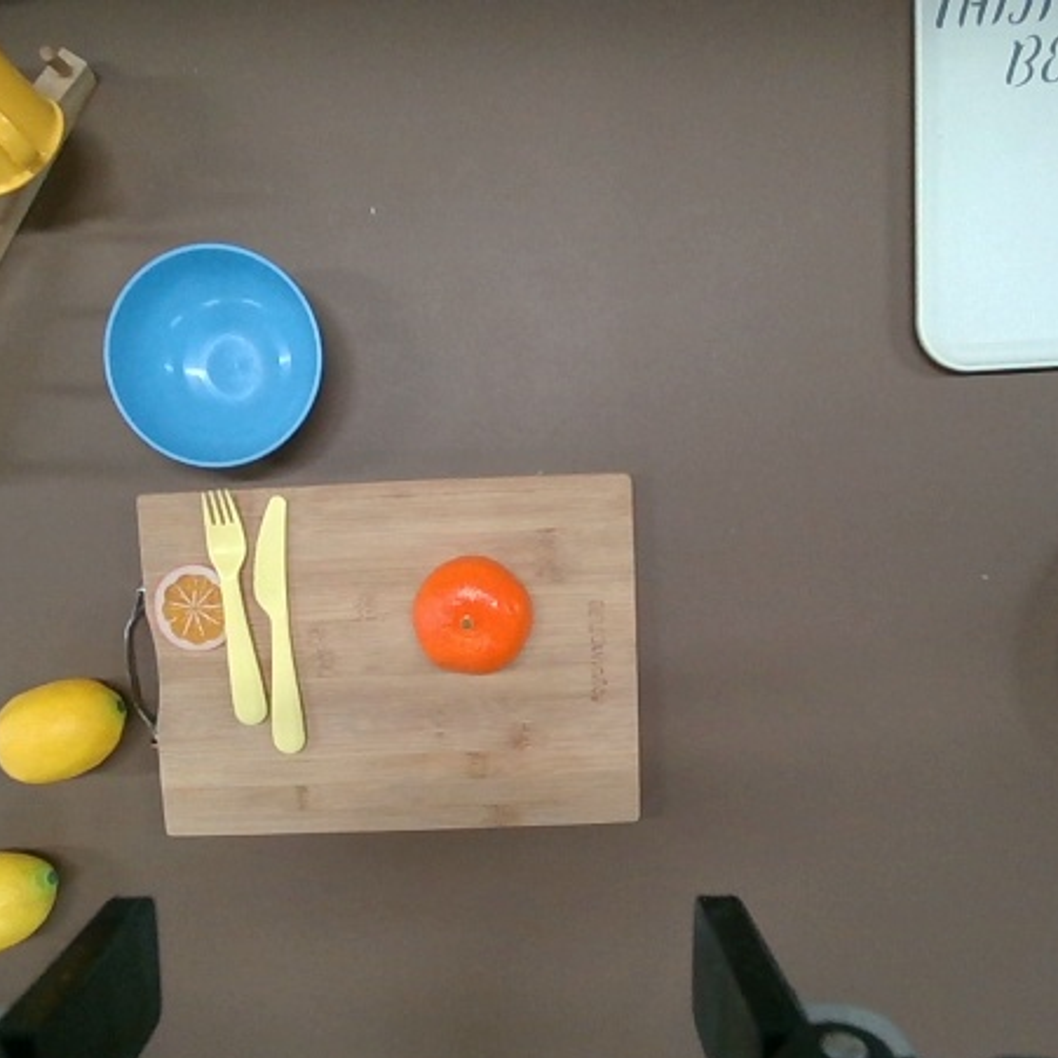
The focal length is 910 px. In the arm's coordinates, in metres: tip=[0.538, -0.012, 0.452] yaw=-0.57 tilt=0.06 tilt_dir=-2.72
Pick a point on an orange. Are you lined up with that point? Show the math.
Orange: at (470, 615)
Going straight down, the gripper lands at: (491, 583)
Gap right in the picture ≈ -0.013 m
Gap up in the picture ≈ -0.018 m
Picture right, in the arm's axes = (cos(yaw), sin(yaw)) = (cos(-0.57), sin(-0.57)) = (0.842, -0.540)
Picture up, in the arm's axes = (-sin(yaw), cos(yaw)) = (0.540, 0.842)
Move = gap right × picture right + gap up × picture up = -0.013 × (0.842, -0.540) + (-0.018) × (0.540, 0.842) = (-0.021, -0.008) m
New position = tip + move = (0.538, -0.012) + (-0.021, -0.008) = (0.517, -0.020) m
Length of the move = √((-0.021)² + (-0.008)²) = 0.022 m
Lined up (within 0.02 m)? 0.022 ≥ 0.02, so no
